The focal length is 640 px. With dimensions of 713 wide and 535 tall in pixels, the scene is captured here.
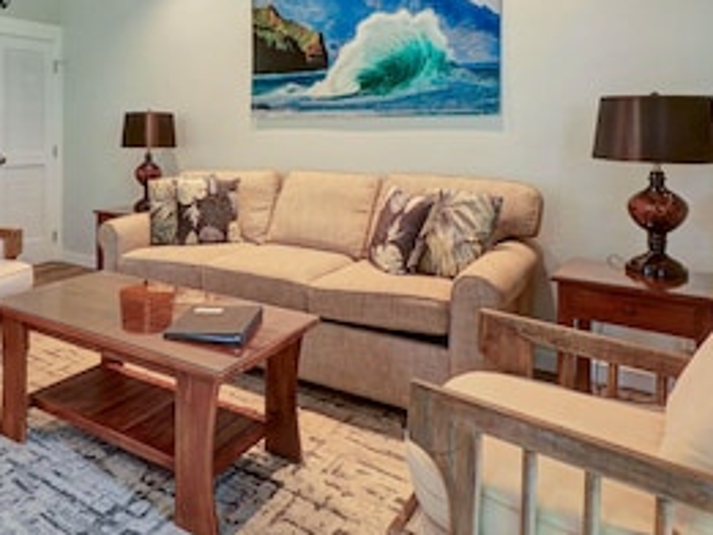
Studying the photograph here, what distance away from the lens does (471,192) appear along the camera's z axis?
10.5 feet

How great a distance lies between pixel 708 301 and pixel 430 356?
93cm

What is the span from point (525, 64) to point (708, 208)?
100 cm

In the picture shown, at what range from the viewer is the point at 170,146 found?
422 cm

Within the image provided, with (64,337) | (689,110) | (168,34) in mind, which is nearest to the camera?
(64,337)

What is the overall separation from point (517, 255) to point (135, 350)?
5.69 ft

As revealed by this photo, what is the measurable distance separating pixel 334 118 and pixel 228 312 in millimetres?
2030

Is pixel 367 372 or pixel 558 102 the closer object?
pixel 367 372

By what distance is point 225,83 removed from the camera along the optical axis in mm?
4190

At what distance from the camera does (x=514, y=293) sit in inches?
107

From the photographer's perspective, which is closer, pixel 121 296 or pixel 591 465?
pixel 591 465

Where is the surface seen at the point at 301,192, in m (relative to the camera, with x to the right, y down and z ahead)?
(-0.35, -0.44, 3.67)

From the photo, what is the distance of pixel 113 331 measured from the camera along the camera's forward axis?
1.97 metres

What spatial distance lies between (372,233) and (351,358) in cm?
80

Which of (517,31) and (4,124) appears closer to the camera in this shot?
(517,31)

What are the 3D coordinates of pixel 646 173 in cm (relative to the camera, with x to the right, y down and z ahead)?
(122, -44, 318)

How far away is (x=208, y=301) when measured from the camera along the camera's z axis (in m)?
2.31

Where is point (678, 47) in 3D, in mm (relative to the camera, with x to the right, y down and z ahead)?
(1333, -974, 3085)

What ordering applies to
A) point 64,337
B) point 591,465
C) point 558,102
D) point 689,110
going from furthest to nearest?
1. point 558,102
2. point 689,110
3. point 64,337
4. point 591,465

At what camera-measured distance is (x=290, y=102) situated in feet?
12.9

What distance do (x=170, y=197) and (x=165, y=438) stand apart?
1.87 meters

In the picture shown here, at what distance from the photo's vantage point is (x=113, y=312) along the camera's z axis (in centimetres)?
216

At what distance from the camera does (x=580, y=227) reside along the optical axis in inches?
131
